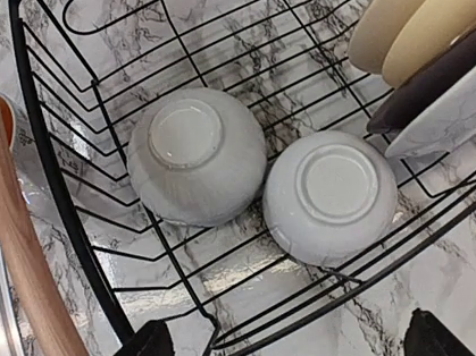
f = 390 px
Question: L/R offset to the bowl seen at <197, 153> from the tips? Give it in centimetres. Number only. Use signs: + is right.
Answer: -6.0

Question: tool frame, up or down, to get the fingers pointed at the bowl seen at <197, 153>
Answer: down

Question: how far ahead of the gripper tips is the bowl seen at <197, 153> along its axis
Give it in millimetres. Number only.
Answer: 176

